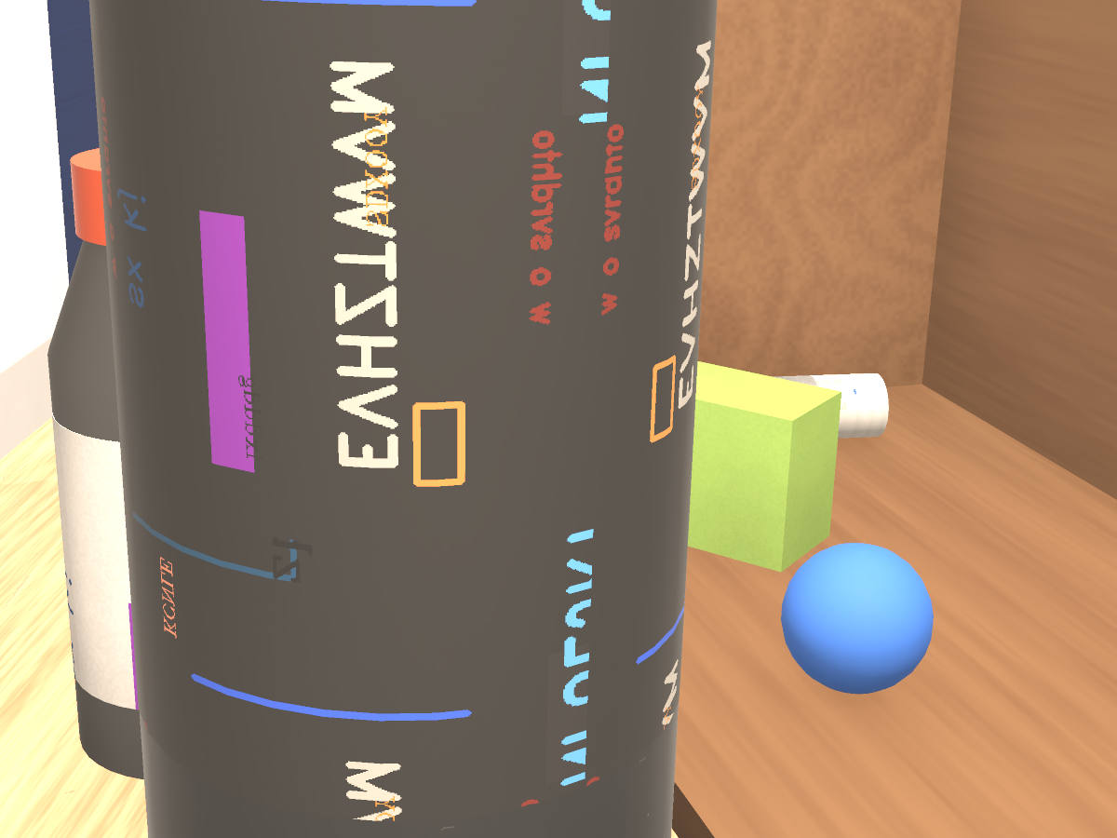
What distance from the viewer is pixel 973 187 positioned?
482 millimetres

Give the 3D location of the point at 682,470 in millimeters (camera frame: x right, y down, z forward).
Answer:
(18, 8, 241)

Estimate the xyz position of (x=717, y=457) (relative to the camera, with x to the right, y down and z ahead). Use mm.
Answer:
(37, 9, 383)

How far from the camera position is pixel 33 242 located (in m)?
1.336

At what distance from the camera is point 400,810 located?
227mm

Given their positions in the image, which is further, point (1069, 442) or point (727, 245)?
point (727, 245)

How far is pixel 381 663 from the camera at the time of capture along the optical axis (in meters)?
0.219

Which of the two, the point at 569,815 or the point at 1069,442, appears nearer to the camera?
the point at 569,815

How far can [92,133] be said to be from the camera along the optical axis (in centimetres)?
302.1

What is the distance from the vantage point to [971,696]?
327mm

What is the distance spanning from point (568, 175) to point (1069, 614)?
209mm

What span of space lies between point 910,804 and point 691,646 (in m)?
0.068

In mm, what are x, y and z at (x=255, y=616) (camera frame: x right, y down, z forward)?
(-41, 27, 221)

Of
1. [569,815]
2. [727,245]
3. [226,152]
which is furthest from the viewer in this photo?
[727,245]

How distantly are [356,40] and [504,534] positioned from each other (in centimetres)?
6.7

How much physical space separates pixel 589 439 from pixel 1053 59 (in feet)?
0.904

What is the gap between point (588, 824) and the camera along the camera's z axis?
0.787 feet

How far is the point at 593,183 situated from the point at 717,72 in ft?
0.883

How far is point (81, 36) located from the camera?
115.89 inches

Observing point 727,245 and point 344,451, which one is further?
point 727,245

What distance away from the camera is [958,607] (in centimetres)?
36.6

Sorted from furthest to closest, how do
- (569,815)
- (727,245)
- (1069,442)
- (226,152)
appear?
(727,245) → (1069,442) → (569,815) → (226,152)

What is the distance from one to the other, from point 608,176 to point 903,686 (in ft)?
0.532
